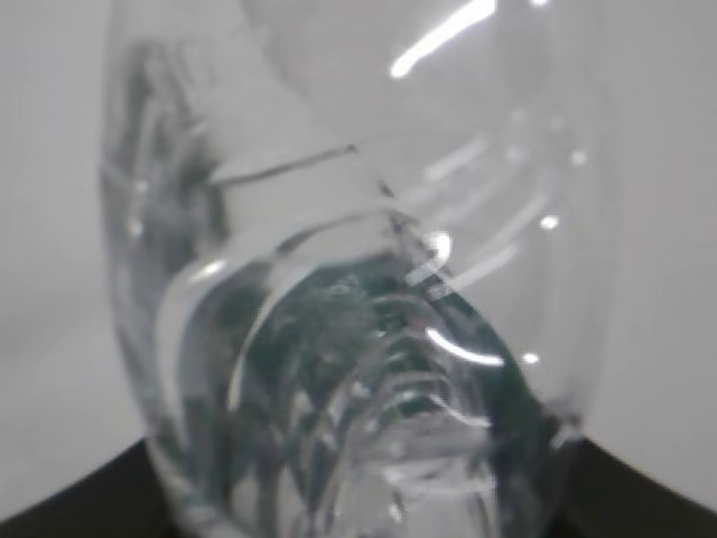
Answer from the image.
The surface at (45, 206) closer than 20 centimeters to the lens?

no

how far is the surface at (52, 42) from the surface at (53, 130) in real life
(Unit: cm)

approx. 6.0 centimeters

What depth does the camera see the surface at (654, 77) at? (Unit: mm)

approx. 394 millimeters

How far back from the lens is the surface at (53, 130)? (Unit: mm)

approx. 291 millimeters

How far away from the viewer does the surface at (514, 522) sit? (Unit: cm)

approx. 8.0 centimeters

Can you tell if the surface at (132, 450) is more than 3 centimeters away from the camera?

yes

